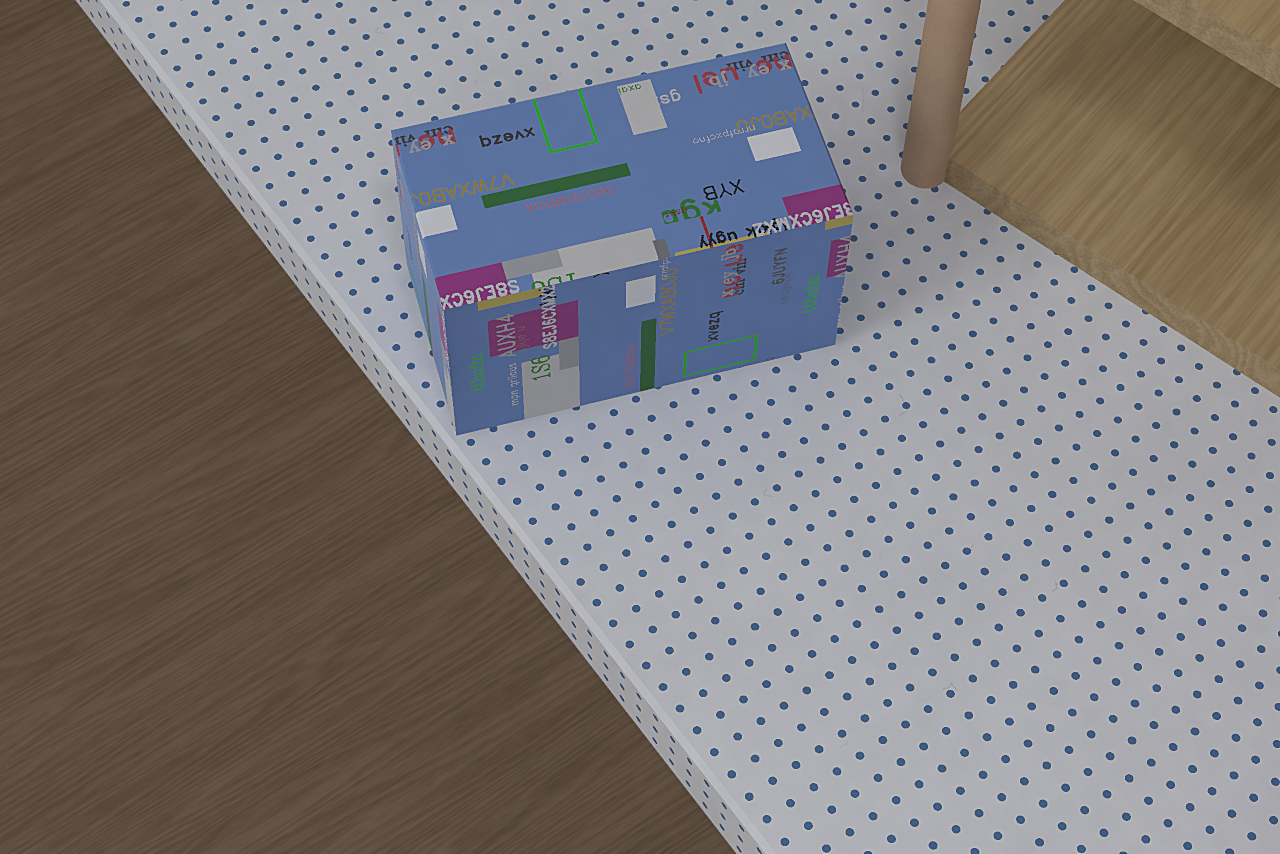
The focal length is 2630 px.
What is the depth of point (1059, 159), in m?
0.86
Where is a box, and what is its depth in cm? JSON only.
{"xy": [622, 236], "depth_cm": 77.1}
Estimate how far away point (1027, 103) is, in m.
0.87
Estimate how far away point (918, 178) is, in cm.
86.8
